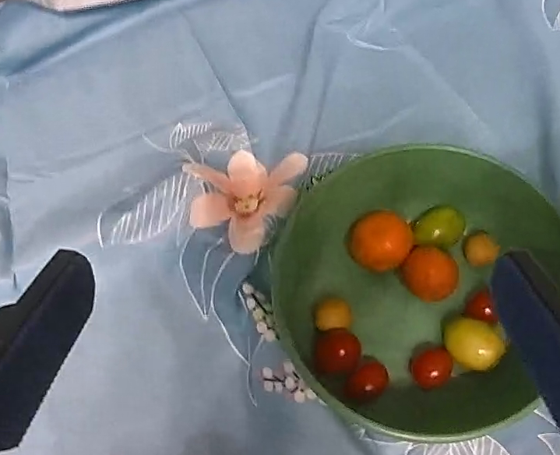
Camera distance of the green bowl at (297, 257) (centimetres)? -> 32.0
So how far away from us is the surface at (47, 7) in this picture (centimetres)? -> 44.6
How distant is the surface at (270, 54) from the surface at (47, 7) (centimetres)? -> 26.1
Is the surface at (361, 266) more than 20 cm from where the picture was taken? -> yes
